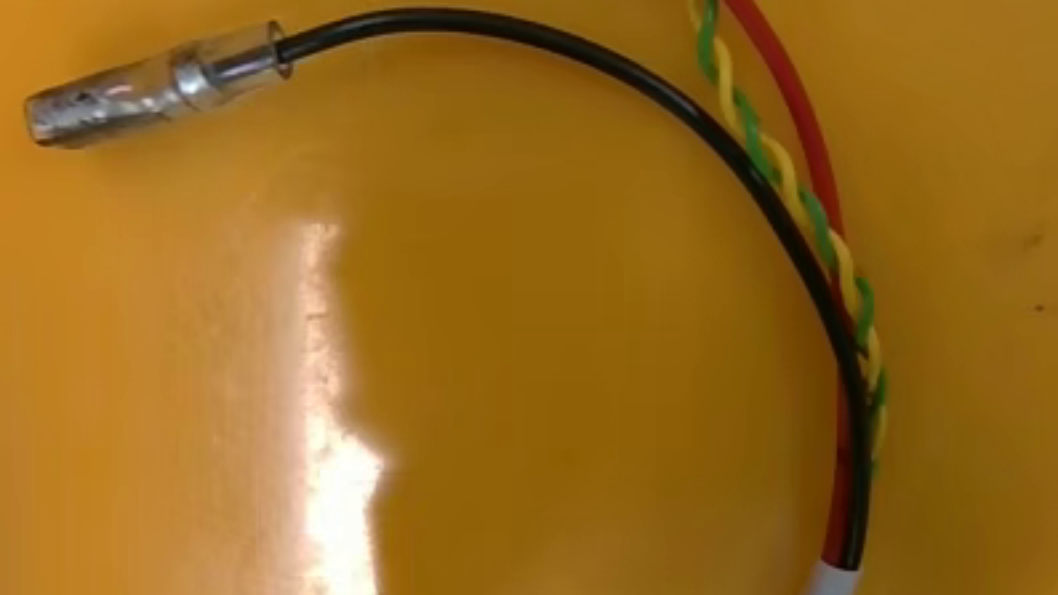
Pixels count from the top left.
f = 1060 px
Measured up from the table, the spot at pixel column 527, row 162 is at 0 cm.
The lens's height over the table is 9 cm.
